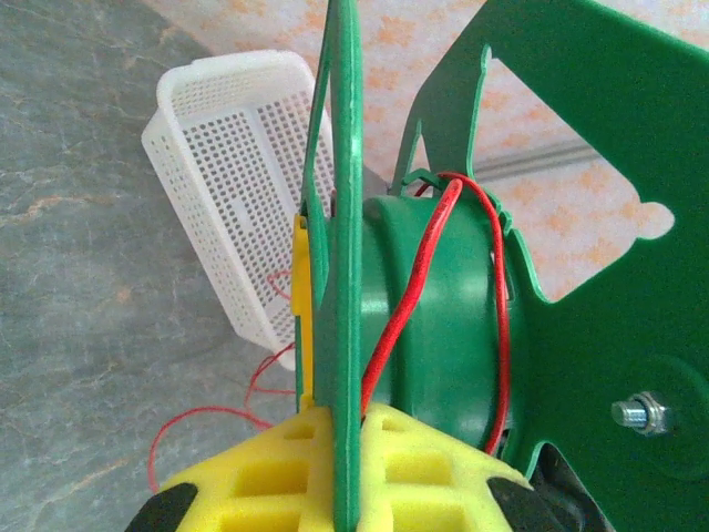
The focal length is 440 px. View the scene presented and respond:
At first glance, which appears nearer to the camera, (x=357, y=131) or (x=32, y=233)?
(x=357, y=131)

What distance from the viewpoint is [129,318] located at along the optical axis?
45.6 centimetres

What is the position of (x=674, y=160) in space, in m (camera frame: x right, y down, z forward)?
(0.064, -0.021, 0.086)

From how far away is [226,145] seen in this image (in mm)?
585

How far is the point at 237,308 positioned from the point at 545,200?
625 millimetres

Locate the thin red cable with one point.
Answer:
(415, 300)

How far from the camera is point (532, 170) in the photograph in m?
0.852

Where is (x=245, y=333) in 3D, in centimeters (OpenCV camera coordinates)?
(-13.6, 8.6, 56.9)

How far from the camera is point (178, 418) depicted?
490mm

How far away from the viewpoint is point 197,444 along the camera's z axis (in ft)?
1.670

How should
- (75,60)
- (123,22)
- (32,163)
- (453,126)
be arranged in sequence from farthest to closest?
(123,22) → (75,60) → (32,163) → (453,126)

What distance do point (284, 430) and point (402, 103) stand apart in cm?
70.5

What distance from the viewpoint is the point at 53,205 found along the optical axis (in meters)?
0.405

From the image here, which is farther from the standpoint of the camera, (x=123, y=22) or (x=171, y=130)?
(x=123, y=22)

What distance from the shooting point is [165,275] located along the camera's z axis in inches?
19.52

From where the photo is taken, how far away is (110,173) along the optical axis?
454 millimetres

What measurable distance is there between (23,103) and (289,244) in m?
0.368

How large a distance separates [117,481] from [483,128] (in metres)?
0.743
